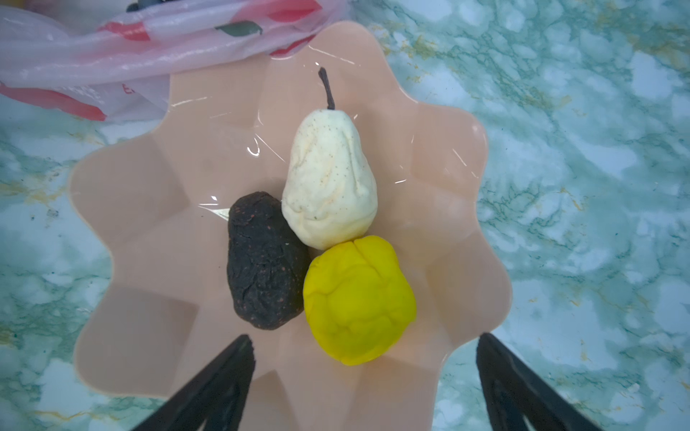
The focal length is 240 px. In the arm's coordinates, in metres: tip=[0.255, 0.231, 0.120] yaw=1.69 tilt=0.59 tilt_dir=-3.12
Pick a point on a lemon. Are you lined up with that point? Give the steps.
Lemon: pixel (358, 298)
Spot straight below the gripper: (355, 321)
Offset right in the picture ≈ 0.001 m
Offset up in the picture ≈ 0.011 m
Picture right, in the arm's axes = (cos(yaw), sin(yaw)) = (cos(1.69), sin(1.69)) = (-0.119, 0.993)
Picture up, in the arm's axes = (-sin(yaw), cos(yaw)) = (-0.993, -0.119)
Move = offset right × picture right + offset up × picture up = 0.001 × (-0.119, 0.993) + 0.011 × (-0.993, -0.119) = (-0.011, 0.000) m
New position = tip + move = (0.255, 0.231) + (-0.011, 0.000) = (0.244, 0.231) m
Distance to move = √((-0.011)² + 0.000²) = 0.011 m
Lined up (within 0.02 m)? 0.011 < 0.02, so yes
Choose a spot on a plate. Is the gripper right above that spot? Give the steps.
Plate: pixel (123, 223)
Spot straight below the gripper: (355, 321)
Offset right in the picture ≈ -0.141 m
Offset up in the picture ≈ 0.048 m
Picture right, in the arm's axes = (cos(yaw), sin(yaw)) = (cos(1.69), sin(1.69)) = (-0.119, 0.993)
Picture up, in the arm's axes = (-sin(yaw), cos(yaw)) = (-0.993, -0.119)
Move = offset right × picture right + offset up × picture up = -0.141 × (-0.119, 0.993) + 0.048 × (-0.993, -0.119) = (-0.031, -0.146) m
New position = tip + move = (0.255, 0.231) + (-0.031, -0.146) = (0.224, 0.085) m
Distance to move = √((-0.031)² + (-0.146)²) = 0.149 m
Lined up (within 0.02 m)? 0.149 ≥ 0.02, so no
